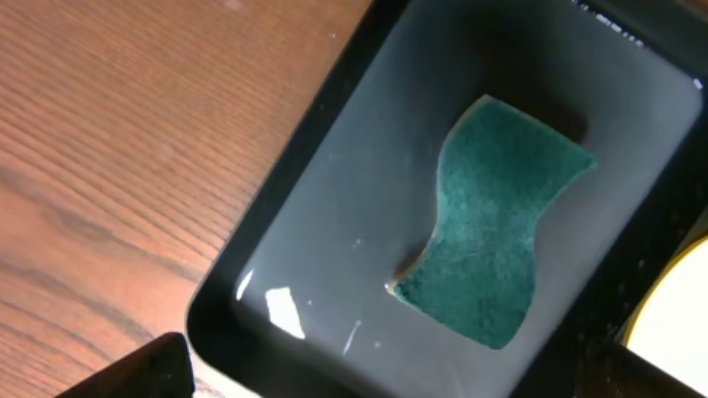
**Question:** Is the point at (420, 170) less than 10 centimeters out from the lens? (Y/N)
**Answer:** N

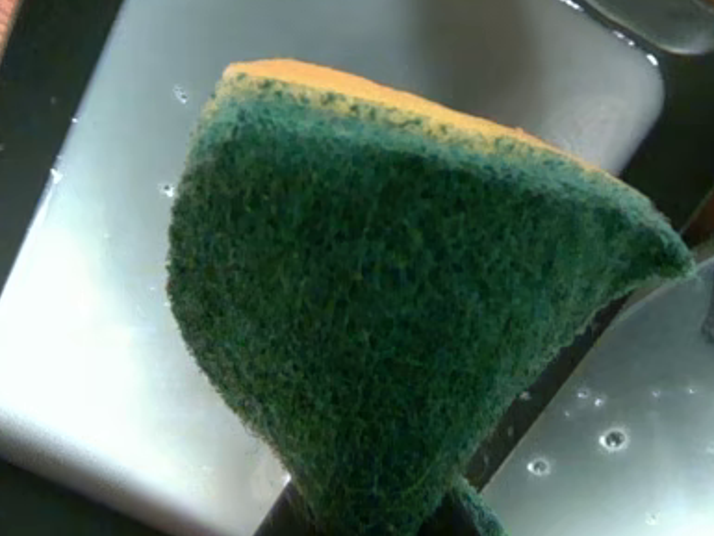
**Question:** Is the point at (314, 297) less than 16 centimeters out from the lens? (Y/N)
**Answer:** Y

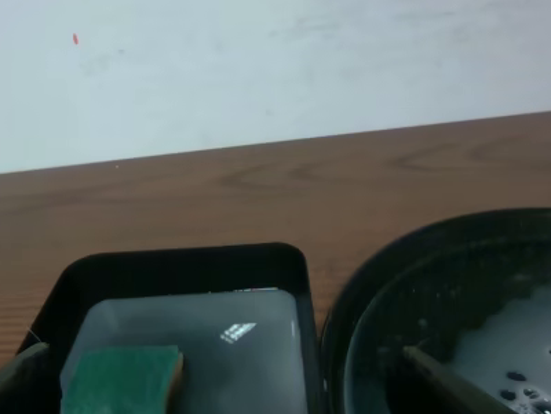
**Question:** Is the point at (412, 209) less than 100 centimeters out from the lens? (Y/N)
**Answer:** Y

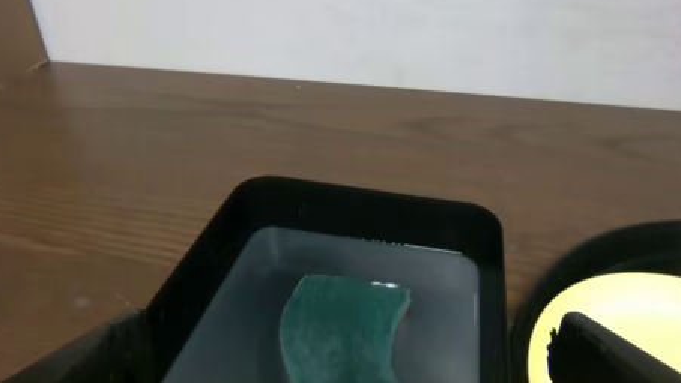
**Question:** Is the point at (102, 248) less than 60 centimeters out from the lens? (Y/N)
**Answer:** Y

